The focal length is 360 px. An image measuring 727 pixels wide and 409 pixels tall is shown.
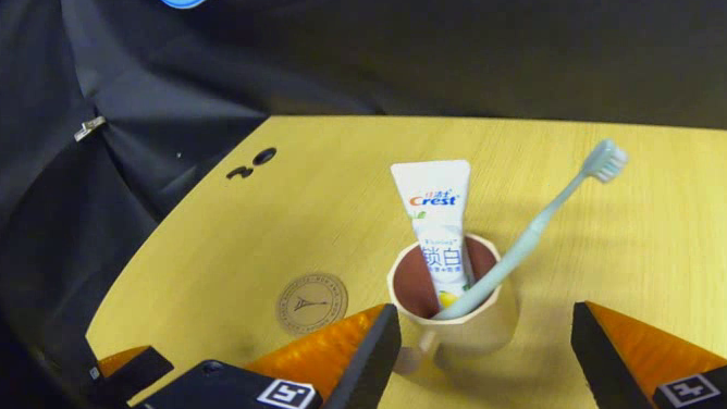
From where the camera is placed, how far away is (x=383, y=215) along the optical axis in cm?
44.1

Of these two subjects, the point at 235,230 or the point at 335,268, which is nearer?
the point at 335,268

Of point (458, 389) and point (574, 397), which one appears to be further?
point (458, 389)

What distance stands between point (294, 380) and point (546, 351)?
0.226 meters

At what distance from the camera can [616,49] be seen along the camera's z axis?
262 millimetres

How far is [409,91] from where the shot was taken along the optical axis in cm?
49.4

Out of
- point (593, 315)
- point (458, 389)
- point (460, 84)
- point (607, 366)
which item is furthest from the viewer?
point (460, 84)

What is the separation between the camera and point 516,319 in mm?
260

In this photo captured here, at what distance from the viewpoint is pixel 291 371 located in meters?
0.104

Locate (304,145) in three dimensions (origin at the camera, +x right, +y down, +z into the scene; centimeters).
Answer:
(-11.9, -12.5, 67.5)

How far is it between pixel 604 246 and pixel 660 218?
0.072 metres

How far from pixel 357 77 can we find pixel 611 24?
37.1 centimetres

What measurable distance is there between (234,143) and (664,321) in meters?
0.926

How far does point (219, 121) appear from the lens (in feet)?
2.685

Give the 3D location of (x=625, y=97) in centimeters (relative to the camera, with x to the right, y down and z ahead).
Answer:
(30.7, -14.1, 31.5)

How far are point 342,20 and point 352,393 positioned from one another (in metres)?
0.449

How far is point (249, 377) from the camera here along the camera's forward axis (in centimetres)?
9.0

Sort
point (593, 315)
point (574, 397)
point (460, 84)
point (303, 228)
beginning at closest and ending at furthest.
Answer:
point (593, 315)
point (574, 397)
point (460, 84)
point (303, 228)

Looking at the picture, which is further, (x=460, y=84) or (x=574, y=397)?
(x=460, y=84)

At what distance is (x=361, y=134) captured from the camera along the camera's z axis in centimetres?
62.0

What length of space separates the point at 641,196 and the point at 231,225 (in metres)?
0.590

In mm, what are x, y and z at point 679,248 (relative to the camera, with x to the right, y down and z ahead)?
(279, 62, 225)

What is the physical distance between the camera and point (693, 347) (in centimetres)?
6.9
